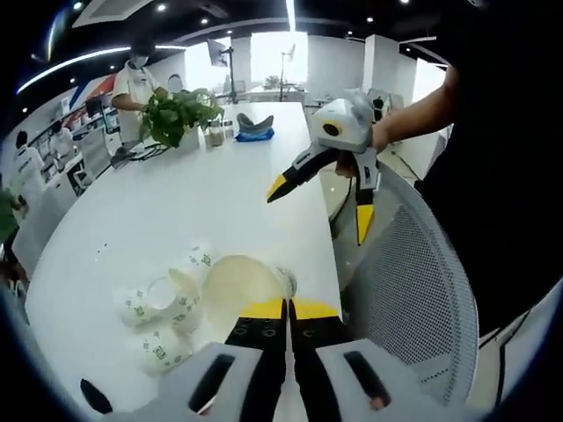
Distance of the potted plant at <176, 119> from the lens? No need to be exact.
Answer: 57 centimeters
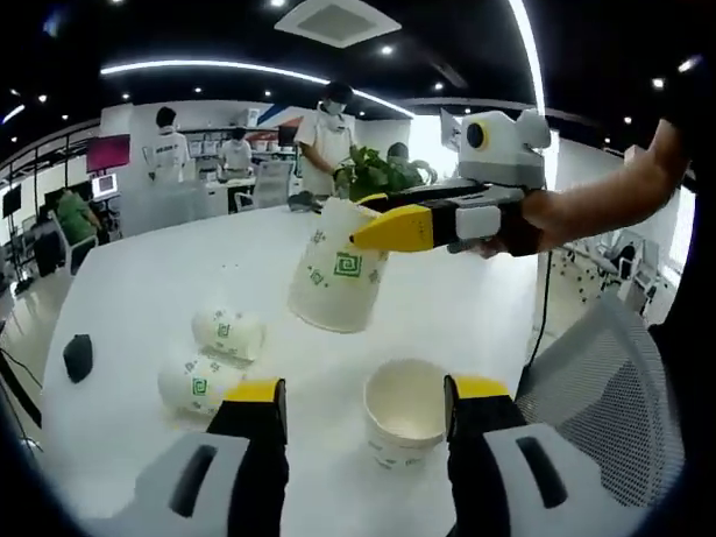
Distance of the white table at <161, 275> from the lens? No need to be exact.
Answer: 45 centimeters
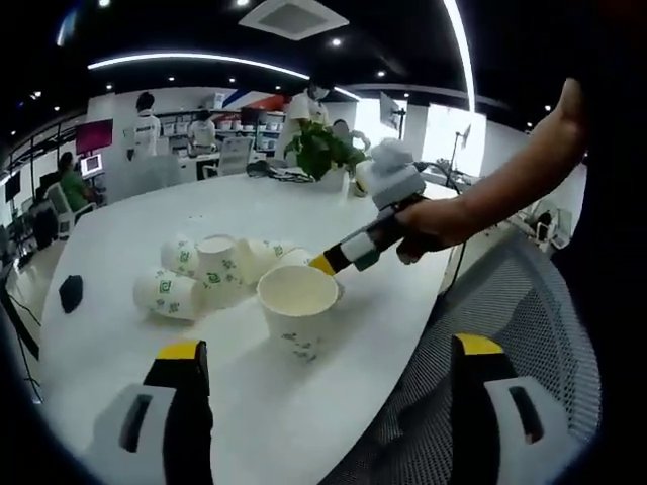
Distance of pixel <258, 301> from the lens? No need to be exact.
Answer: 29 centimeters
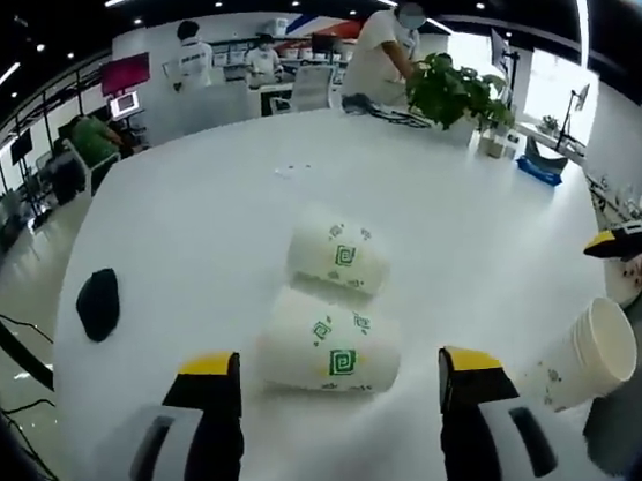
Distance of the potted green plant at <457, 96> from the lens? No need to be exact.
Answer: 55 centimeters
